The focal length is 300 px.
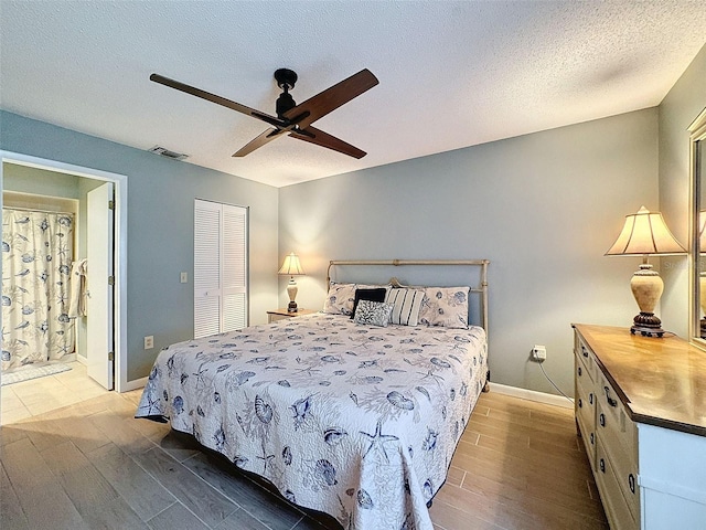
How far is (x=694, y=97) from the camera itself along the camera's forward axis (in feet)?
5.72

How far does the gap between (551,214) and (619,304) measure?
91 cm

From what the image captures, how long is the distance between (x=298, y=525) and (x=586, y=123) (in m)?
3.57

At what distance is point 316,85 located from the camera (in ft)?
6.64

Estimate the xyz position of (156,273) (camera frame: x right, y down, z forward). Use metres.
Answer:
(-2.22, 0.09, 3.34)

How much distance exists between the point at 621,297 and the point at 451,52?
91.6 inches

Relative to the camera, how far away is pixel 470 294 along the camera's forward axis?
308 cm

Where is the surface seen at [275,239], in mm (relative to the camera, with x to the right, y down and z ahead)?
(-1243, -414, 4734)

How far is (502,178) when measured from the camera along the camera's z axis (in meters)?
2.94

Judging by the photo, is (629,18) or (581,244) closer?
(629,18)

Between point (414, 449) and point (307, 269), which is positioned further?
point (307, 269)

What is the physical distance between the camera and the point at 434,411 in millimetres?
1428

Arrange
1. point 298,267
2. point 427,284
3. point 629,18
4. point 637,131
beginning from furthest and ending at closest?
point 298,267 > point 427,284 > point 637,131 > point 629,18

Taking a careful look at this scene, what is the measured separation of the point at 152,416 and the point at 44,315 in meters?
3.10

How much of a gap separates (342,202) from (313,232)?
2.14 feet

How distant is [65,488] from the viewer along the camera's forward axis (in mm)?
1693

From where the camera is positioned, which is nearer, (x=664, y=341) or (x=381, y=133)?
(x=664, y=341)

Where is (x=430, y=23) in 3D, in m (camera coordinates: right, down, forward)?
(0.40, -1.23, 1.52)

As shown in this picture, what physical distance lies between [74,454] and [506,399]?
135 inches

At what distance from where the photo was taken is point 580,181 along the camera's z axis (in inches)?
102

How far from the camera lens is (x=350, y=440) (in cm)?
121

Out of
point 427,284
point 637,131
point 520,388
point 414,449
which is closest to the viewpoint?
point 414,449

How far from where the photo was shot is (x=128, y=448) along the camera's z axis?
2.06 meters
